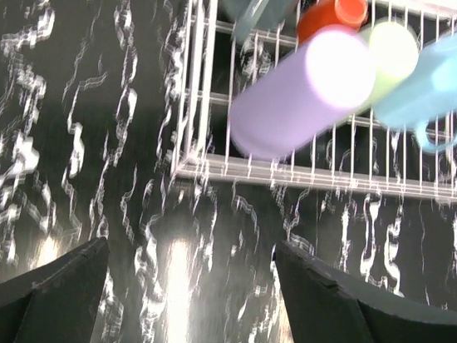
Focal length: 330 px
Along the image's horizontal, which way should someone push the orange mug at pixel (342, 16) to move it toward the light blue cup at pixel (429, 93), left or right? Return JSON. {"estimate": "right"}
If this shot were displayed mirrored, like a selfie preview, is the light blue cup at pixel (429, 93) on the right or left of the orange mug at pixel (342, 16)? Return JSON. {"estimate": "left"}
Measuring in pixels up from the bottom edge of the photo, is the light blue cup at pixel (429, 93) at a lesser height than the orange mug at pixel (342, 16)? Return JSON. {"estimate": "yes"}
